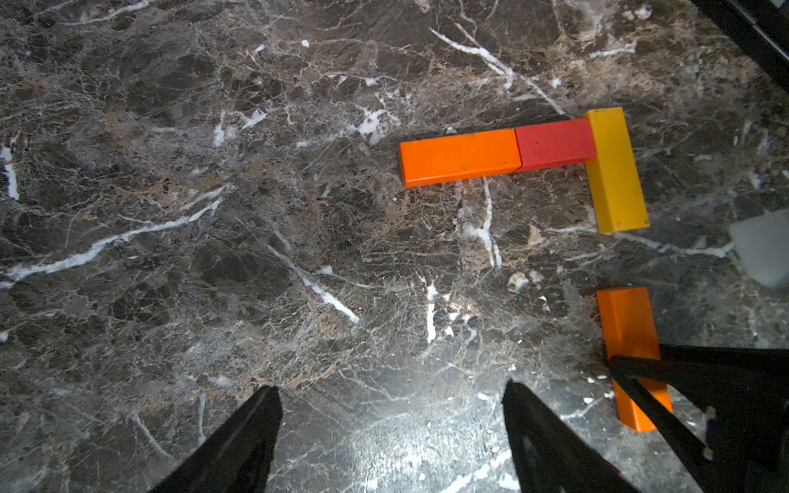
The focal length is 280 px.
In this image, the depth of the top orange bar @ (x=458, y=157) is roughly 8.1 inches.
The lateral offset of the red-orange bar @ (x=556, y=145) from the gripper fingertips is 5.1 inches to the right.
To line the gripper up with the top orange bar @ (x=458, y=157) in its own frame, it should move 2.1 inches to the right and 1.8 inches up.
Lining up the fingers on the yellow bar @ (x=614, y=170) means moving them 6.8 inches to the right and 1.4 inches up.
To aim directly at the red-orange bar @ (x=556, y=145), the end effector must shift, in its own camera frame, up.
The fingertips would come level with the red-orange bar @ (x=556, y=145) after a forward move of 6.1 inches.
